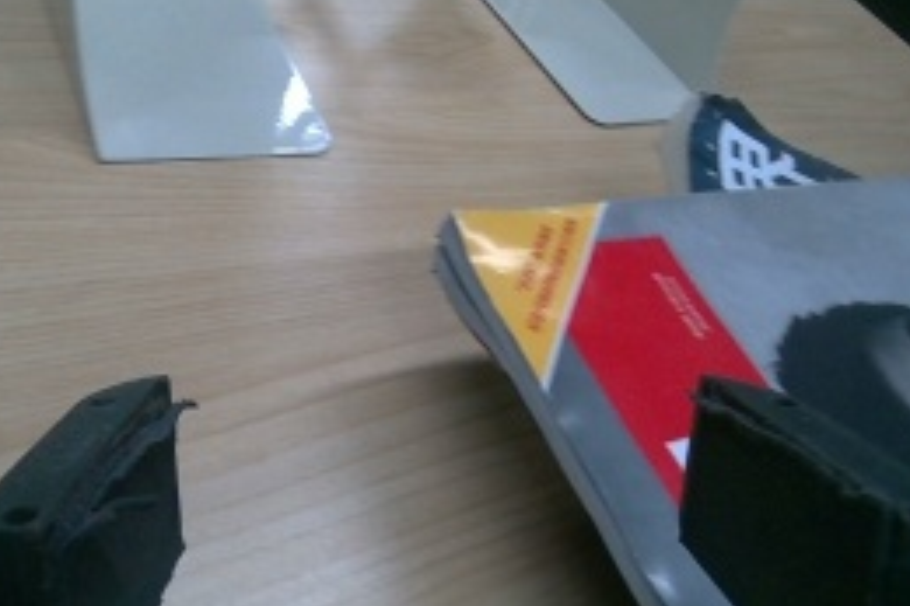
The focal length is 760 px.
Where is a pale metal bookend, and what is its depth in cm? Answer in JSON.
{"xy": [197, 92], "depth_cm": 26.9}
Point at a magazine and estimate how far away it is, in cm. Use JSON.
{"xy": [876, 295], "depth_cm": 22.6}
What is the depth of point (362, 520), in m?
0.197
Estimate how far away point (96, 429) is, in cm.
8.1
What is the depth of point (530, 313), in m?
0.180
